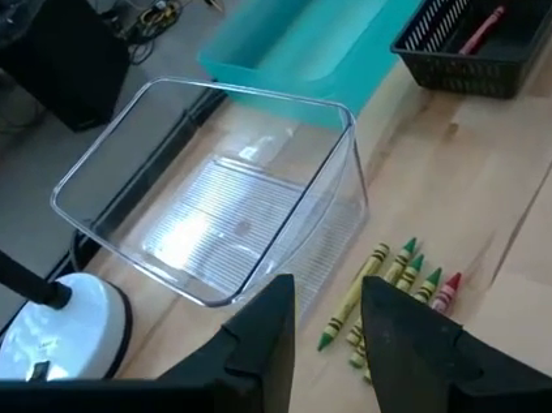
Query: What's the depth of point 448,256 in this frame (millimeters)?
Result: It's 296 millimeters away.
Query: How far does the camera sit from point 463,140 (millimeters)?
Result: Depth: 346 millimeters.
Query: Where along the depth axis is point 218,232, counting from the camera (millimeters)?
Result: Roughly 404 millimeters from the viewpoint.
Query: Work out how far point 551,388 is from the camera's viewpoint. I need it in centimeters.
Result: The camera is 4.0 centimeters from point 551,388.
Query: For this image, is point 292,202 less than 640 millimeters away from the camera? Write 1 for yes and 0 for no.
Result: 1
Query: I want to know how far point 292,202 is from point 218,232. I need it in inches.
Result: Approximately 3.1 inches.
